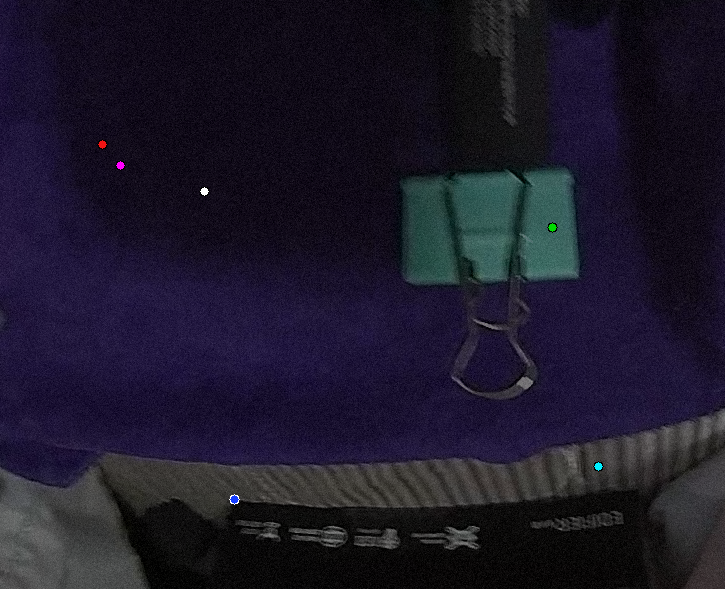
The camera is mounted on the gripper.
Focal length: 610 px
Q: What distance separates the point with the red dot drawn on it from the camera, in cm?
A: 16.4
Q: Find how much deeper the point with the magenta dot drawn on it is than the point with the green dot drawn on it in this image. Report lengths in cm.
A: 3.0
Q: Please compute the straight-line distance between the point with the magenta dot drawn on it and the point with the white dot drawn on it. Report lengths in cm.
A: 2.8
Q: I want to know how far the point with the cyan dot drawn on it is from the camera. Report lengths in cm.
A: 24.1
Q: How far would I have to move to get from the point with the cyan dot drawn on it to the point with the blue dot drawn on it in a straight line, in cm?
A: 19.2
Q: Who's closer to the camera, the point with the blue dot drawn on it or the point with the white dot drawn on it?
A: point with the white dot drawn on it
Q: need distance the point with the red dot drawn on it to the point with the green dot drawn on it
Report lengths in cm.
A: 12.8
